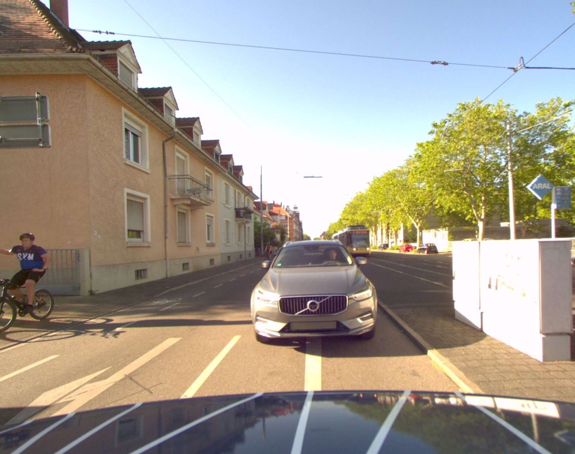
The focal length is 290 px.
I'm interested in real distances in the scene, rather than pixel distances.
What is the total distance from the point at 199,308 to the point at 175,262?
772cm

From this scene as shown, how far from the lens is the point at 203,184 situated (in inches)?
784

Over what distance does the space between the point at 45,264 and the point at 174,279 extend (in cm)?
794

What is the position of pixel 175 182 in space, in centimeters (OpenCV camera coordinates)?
(-580, -228, 1586)

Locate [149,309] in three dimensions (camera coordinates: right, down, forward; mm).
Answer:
(-3906, 2388, 8431)

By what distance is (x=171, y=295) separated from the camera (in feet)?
34.8

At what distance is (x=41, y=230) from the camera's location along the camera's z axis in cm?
996

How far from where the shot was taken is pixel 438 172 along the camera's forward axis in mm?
31272

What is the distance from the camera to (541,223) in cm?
3662

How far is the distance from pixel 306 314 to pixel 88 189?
369 inches

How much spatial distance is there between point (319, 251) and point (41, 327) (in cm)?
633

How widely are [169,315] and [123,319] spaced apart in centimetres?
109

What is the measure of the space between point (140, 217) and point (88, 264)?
363 centimetres

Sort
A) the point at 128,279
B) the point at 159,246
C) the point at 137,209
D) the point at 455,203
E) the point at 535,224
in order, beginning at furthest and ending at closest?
the point at 535,224
the point at 455,203
the point at 159,246
the point at 137,209
the point at 128,279

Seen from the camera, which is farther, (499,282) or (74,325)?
(74,325)

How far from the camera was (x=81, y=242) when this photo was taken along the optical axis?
9796mm

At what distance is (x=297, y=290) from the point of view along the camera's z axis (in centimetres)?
411

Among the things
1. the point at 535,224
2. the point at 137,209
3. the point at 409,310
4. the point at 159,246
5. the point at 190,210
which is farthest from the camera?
the point at 535,224

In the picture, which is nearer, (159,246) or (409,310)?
(409,310)

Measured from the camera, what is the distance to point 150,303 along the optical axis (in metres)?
9.33

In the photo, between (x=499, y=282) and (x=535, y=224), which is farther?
(x=535, y=224)

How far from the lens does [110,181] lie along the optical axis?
36.2 ft

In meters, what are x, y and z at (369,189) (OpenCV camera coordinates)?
(17.58, -7.79, 60.08)
